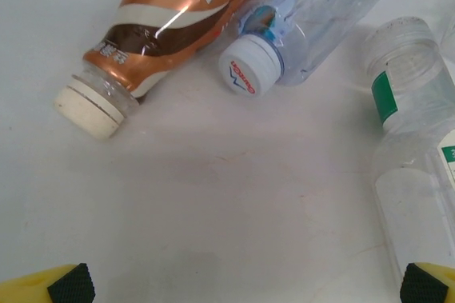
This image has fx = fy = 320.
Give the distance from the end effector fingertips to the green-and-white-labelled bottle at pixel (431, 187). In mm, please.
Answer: ~100 millimeters.
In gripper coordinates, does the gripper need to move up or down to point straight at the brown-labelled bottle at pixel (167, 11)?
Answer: Up.
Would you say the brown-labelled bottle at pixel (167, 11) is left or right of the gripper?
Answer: Left.
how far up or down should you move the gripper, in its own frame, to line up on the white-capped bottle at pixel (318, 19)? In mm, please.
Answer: Up 68 millimeters.
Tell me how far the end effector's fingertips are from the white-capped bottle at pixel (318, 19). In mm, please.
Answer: ~144 millimeters.
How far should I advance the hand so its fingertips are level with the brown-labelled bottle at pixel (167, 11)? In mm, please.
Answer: ~103 millimeters.
